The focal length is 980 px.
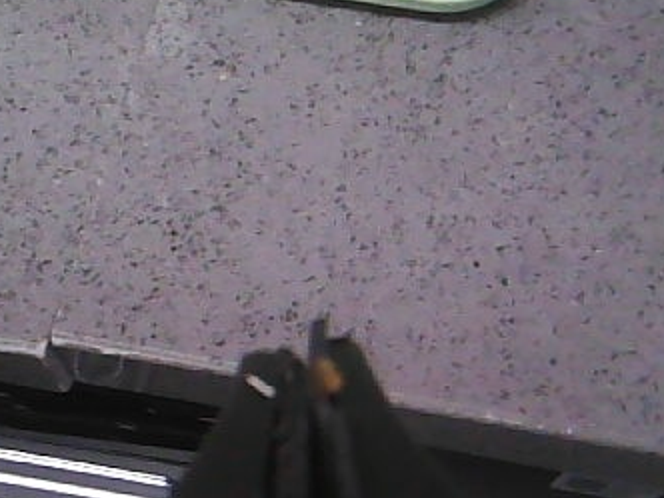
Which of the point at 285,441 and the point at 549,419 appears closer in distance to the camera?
the point at 285,441

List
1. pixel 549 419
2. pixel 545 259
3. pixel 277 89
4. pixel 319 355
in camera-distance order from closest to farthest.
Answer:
1. pixel 319 355
2. pixel 549 419
3. pixel 545 259
4. pixel 277 89

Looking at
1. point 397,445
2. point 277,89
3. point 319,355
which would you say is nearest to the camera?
point 397,445

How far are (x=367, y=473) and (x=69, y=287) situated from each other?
0.784 feet

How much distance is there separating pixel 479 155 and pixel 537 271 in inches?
1.76

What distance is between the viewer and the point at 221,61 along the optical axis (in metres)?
0.349

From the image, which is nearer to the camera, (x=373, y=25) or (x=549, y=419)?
(x=549, y=419)

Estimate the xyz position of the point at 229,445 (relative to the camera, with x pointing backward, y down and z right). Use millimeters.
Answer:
(-91, 18, -9)

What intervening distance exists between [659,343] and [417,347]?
7.3 centimetres

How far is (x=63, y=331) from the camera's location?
304 millimetres

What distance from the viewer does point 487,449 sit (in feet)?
1.034

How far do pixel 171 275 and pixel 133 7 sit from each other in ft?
0.363

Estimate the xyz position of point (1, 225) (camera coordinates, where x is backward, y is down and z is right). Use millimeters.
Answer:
(-318, -8, -108)

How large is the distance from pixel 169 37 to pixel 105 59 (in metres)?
0.025

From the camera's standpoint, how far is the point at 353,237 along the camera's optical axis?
0.320 metres

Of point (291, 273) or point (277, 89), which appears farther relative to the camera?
point (277, 89)

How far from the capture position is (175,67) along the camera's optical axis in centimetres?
34.7

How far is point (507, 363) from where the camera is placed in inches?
11.97

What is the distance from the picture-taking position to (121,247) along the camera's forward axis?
31.6 centimetres

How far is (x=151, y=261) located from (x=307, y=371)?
21.4cm

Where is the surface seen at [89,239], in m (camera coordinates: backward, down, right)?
(-0.317, -0.003, -0.079)

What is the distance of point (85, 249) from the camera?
31.5cm

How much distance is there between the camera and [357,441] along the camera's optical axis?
9.1cm
